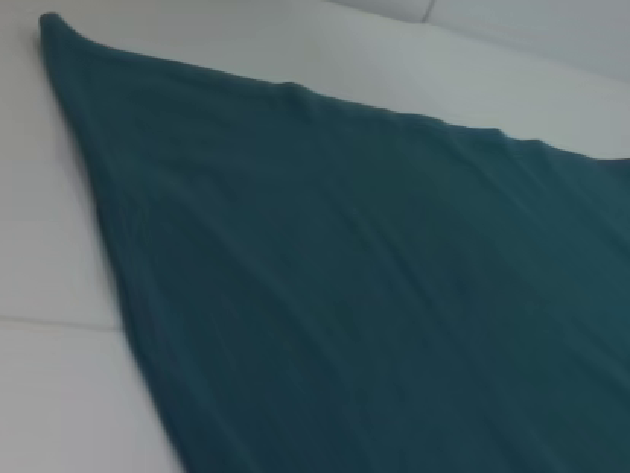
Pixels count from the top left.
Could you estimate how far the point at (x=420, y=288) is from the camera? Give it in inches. 19.4 inches
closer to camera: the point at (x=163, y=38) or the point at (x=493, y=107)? The point at (x=163, y=38)
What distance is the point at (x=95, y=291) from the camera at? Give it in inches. 15.0 inches
